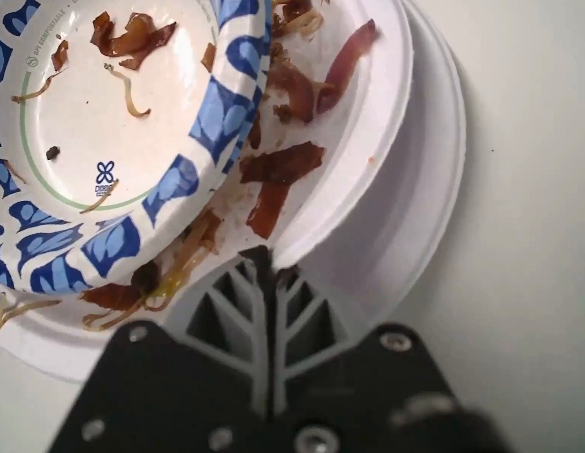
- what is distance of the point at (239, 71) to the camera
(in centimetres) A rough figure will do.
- 10 cm
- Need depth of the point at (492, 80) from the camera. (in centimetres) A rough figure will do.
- 17 cm
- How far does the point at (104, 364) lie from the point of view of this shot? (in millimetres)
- 68 mm
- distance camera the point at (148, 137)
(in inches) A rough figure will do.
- 6 in
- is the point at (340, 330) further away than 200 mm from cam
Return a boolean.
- false
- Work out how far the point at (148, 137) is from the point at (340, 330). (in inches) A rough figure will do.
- 5 in
